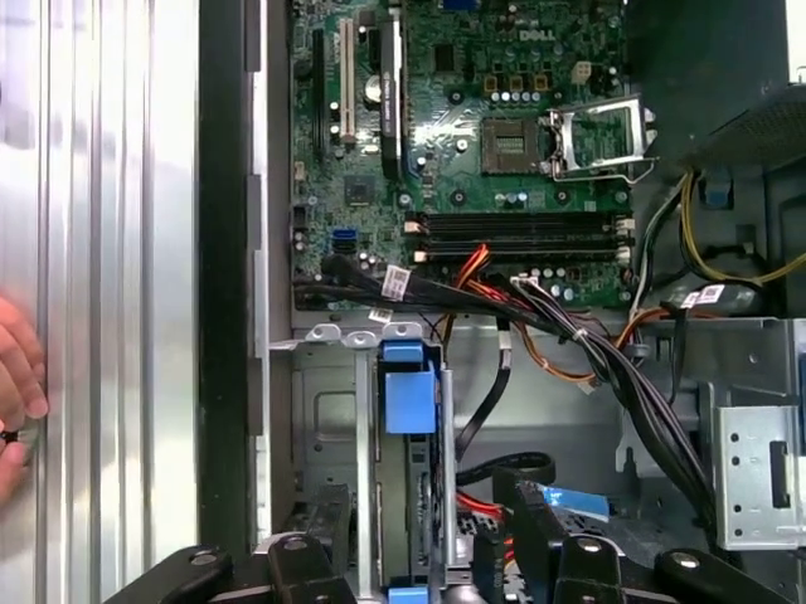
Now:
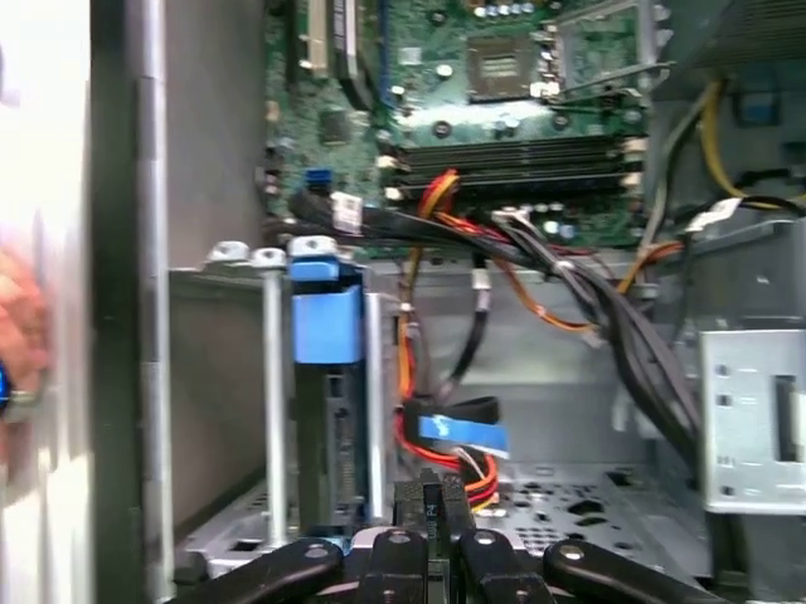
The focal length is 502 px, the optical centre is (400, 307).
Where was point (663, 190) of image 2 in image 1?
[646, 261]
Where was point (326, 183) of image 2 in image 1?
[352, 242]
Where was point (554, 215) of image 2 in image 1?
[557, 279]
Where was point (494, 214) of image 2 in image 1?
[513, 280]
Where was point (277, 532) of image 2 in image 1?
[366, 583]
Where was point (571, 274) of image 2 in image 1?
[587, 341]
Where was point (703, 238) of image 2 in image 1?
[693, 314]
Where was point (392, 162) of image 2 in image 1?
[417, 228]
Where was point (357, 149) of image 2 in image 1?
[380, 210]
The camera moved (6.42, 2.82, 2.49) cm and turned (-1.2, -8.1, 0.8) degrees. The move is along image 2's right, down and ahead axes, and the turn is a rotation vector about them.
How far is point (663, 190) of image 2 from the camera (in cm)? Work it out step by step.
In image 1: (646, 261)
Lens distortion: small
With the camera's turn undone = (646, 261) rotated by (1.2, 8.1, -0.8) degrees = (741, 242)
Disparity in x = 741 − 663 = 78 px
Pixels from centre = 741 − 400 = 341 px
Depth = (focal length × move right − pixels from centre × move ahead) / disparity = (502 × 6.42 − 341 × 2.49) / 78 = (3222.84 − 849.09) / 78 = 2373.75 / 78 = 30.4 cm
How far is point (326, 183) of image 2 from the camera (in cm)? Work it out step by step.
In image 1: (352, 242)
Lens distortion: small
With the camera's turn undone = (352, 242) rotated by (1.2, 8.1, -0.8) degrees = (422, 232)
Disparity in x = 422 − 326 = 96 px
Pixels from centre = 422 − 400 = 22 px
Depth = (focal length × move right − pixels from centre × move ahead) / disparity = (502 × 6.42 − 22 × 2.49) / 96 = (3222.84 − 54.78) / 96 = 3168.06 / 96 = 33.0 cm
